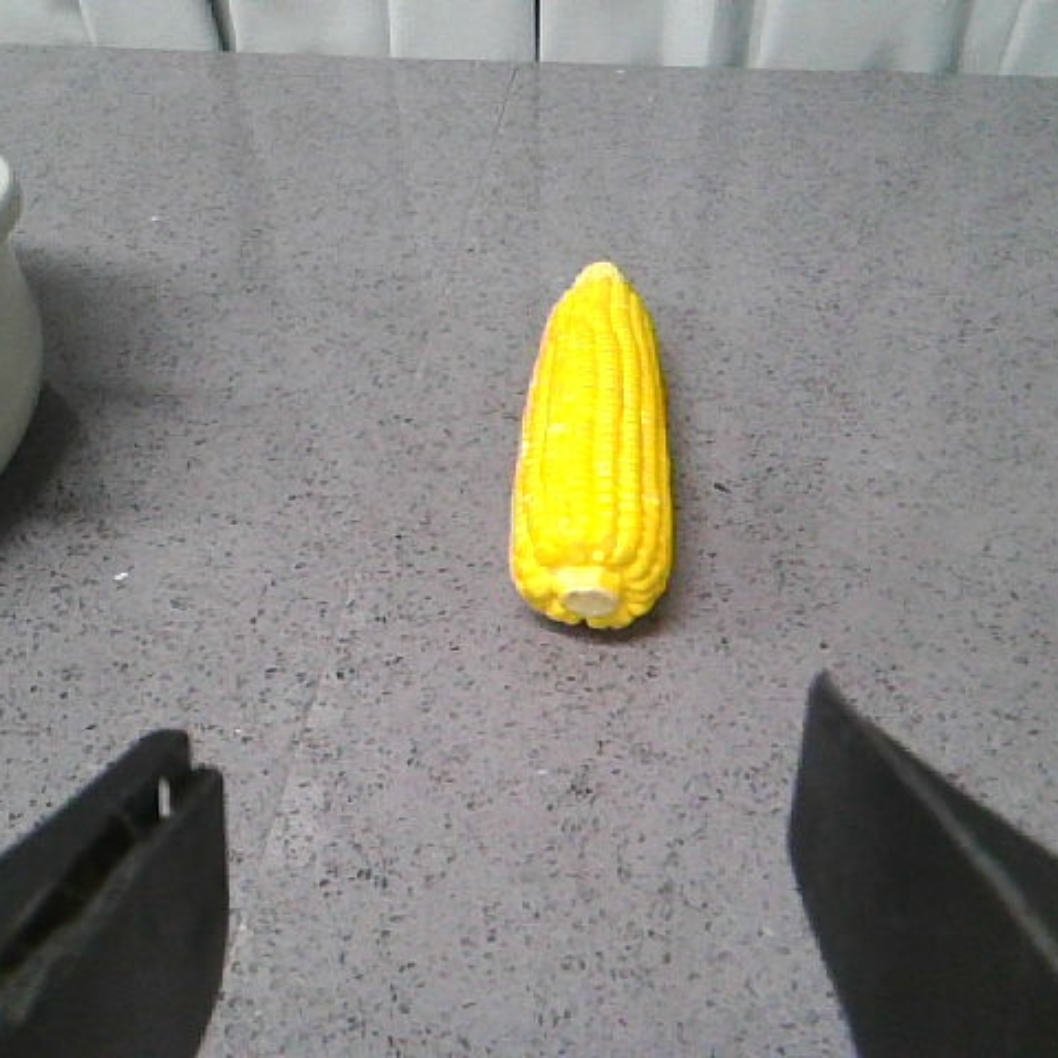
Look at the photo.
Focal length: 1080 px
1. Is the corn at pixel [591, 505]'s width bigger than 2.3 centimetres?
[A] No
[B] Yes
[B]
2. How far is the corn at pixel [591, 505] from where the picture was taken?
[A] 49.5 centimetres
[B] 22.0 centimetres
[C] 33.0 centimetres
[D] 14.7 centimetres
[C]
